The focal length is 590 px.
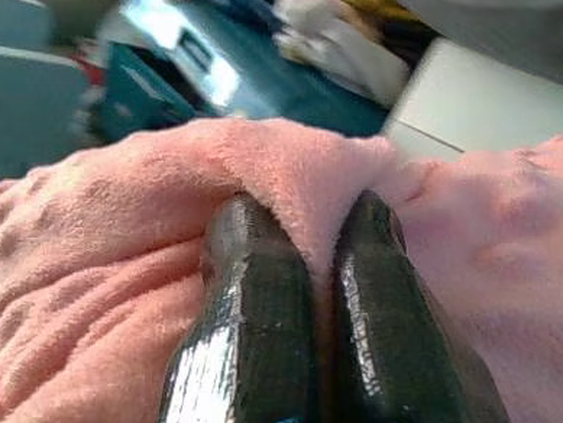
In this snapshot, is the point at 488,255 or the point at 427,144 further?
the point at 427,144

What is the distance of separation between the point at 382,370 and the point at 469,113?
0.57 meters

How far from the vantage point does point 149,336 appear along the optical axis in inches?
3.33

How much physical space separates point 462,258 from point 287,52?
0.72 m

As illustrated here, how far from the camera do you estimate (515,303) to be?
0.10m

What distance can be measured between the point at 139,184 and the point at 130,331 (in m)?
0.03

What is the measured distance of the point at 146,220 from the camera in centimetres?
10.7

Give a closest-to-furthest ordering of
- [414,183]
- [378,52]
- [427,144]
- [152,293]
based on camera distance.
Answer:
1. [152,293]
2. [414,183]
3. [427,144]
4. [378,52]

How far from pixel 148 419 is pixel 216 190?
41 millimetres

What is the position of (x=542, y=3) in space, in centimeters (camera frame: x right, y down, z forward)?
(19.7, -15.7, 44.1)

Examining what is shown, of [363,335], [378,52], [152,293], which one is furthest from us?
[378,52]

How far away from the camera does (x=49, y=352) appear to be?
100mm

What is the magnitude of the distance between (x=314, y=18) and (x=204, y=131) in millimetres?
688

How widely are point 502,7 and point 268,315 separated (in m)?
0.49

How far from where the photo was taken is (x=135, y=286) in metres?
0.10

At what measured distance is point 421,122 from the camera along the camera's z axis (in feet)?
2.07

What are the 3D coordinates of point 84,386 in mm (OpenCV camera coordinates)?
(-25, 23, 76)

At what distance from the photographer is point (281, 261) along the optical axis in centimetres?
7.3

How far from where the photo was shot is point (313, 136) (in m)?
0.10

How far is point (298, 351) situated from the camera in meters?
0.06

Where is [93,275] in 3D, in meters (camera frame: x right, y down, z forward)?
(-0.034, 0.012, 0.107)

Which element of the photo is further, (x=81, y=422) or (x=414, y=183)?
(x=414, y=183)

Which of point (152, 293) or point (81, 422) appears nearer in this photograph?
point (81, 422)
